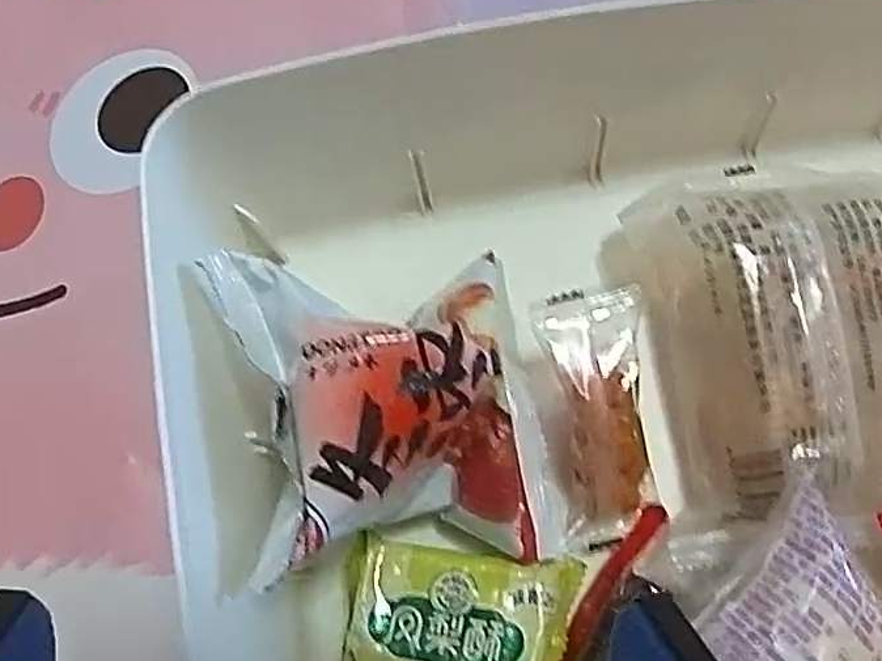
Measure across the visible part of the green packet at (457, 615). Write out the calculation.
Actual size ≈ 6.5 cm
Opposite edges: (347, 597), (566, 633)
Size in the image = √((566 − 347)² + (633 − 597)²) = 222 px
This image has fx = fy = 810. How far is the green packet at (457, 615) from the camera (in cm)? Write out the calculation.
Distance from the camera = focal length × actual size / size in the image = 810 × 6.5 / 222 = 23.7 cm
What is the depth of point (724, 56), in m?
0.197
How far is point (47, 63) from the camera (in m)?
0.325
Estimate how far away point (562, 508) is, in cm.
23.0
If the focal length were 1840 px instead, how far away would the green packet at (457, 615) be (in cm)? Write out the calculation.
Distance from the camera = focal length × actual size / size in the image = 1840 × 6.5 / 222 = 53.9 cm
